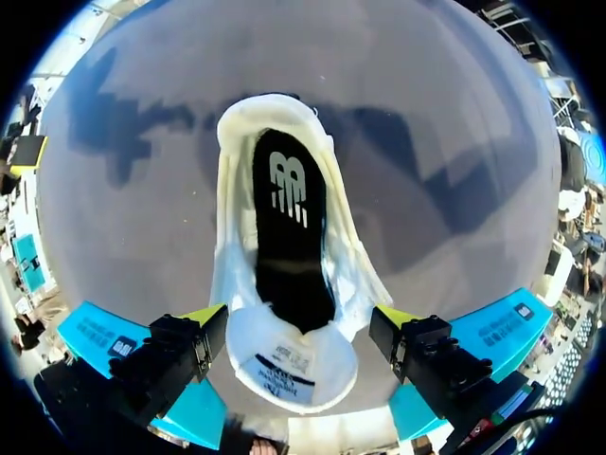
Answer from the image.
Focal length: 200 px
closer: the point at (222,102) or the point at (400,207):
the point at (222,102)
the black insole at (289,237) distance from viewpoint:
162 millimetres
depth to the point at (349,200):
193 millimetres
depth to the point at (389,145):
176 millimetres
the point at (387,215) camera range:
198 millimetres
